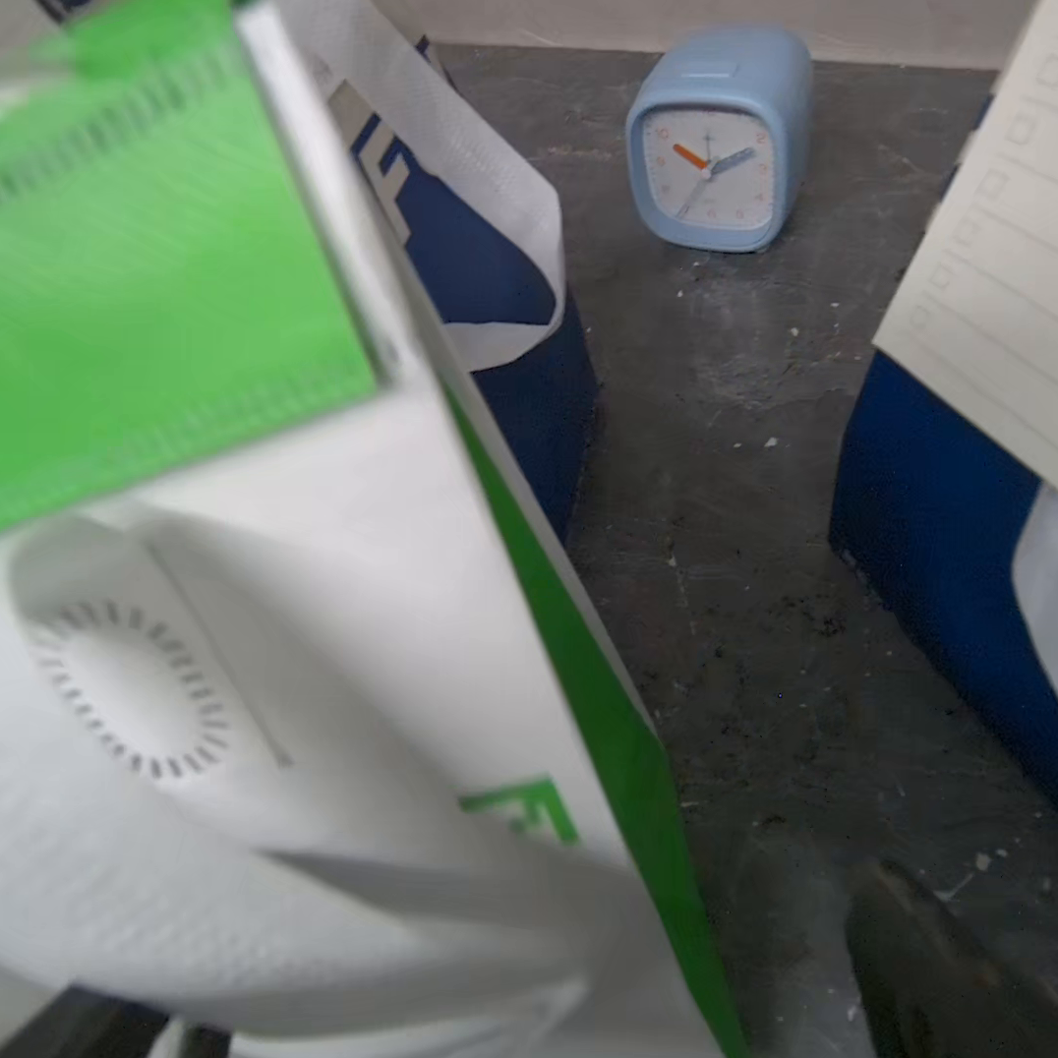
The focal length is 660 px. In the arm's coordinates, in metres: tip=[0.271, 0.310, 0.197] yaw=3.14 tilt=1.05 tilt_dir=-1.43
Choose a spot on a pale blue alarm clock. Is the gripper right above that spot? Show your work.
Pale blue alarm clock: pixel (723, 105)
Where the gripper would land: (685, 935)
Error right in the image ~ 0.057 m
Error up in the image ~ 0.325 m
Image right, in the arm's axes = (cos(yaw), sin(yaw)) = (cos(3.14), sin(3.14)) = (-1.000, 0.002)
Image up, in the arm's axes = (-sin(yaw), cos(yaw)) = (-0.002, -1.000)
Move = error right * image right + error up * image up = 0.057 * (-1.000, 0.002) + 0.325 * (-0.002, -1.000) = (-0.058, -0.325) m
Target = tip + move = (0.271, 0.310) + (-0.058, -0.325) = (0.213, -0.015) m
Length of the move = sqrt((-0.058)**2 + (-0.325)**2) = 0.330 m
Lined up (within 0.02 m)? 0.330 >= 0.02, so no
